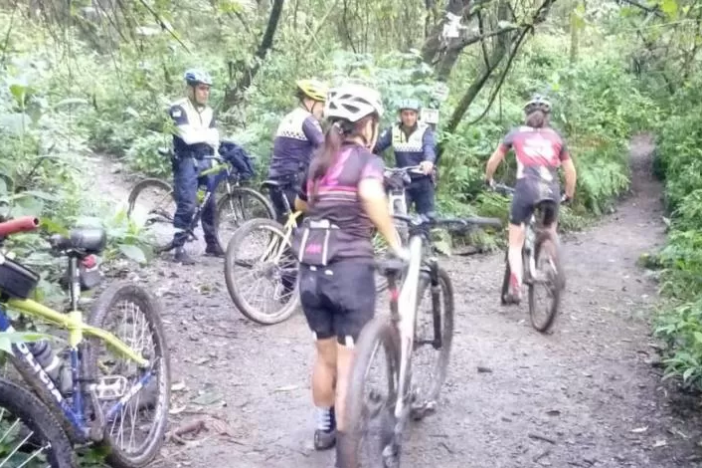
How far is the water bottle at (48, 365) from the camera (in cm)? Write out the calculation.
Edges: (30, 342), (69, 391)
Actual size ≈ 30.1 cm
Size in pixels = √((69 − 30)² + (391 − 342)²) = 63 px
Focal length ≈ 710 px
Distance from the camera = focal length × actual size / size in pixels = 710 × 30.1 / 63 = 339.2 cm
